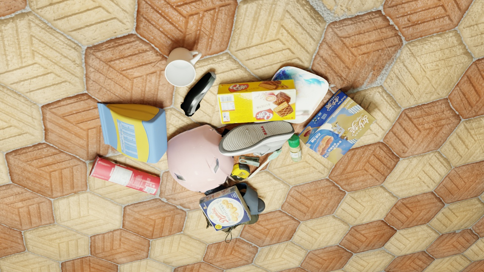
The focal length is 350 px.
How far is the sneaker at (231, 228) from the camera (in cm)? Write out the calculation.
Opposite edges: (203, 215), (258, 215)
True size parallel to the image plane ≈ 21.8 cm
Size in the image = 258 - 203 = 55 px
Depth = focal length · true size / size in the image = 350 · 21.8 / 55 = 138.7 cm
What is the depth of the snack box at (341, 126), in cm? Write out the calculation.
Opposite edges: (357, 103), (315, 151)
True size parallel to the image plane ≈ 21.0 cm
Size in the image = √((357 - 315)² + (151 - 103)²) = 64 px
Depth = focal length · true size / size in the image = 350 · 21.0 / 64 = 114.8 cm
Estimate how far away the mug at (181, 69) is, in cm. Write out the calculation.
Opposite edges: (186, 48), (175, 86)
True size parallel to the image plane ≈ 10.7 cm
Size in the image = √((186 - 175)² + (86 - 48)²) = 40 px
Depth = focal length · true size / size in the image = 350 · 10.7 / 40 = 93.6 cm
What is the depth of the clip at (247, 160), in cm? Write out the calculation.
Opposite edges: (238, 159), (259, 162)
True size parallel to the image plane ≈ 7.6 cm
Size in the image = √((259 - 238)² + (162 - 159)²) = 21 px
Depth = focal length · true size / size in the image = 350 · 7.6 / 21 = 126.7 cm
